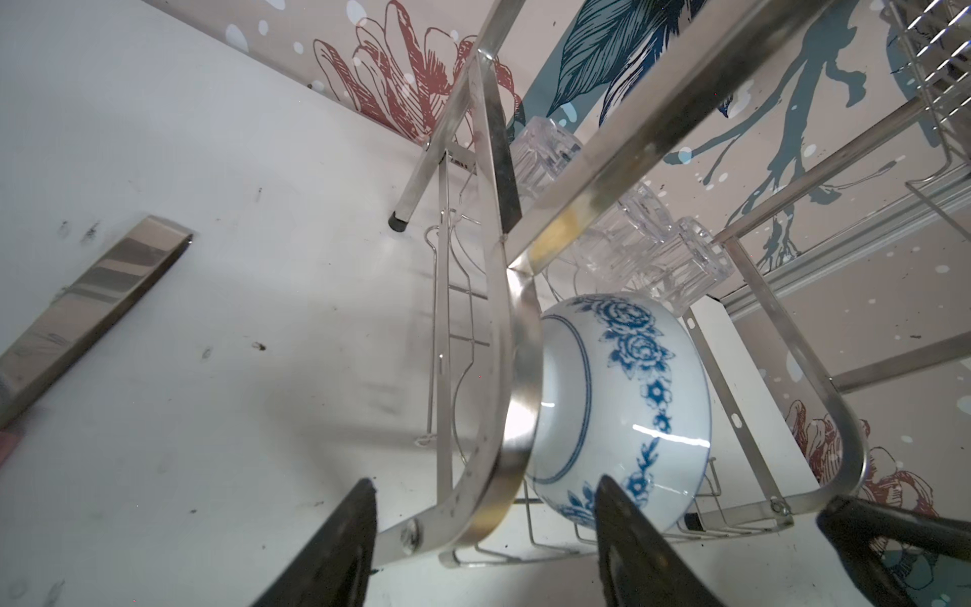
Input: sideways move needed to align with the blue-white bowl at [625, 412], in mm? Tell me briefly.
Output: My estimate is 59 millimetres to the right.
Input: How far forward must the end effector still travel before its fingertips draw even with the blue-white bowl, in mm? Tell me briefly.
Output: I'd say 42 millimetres.
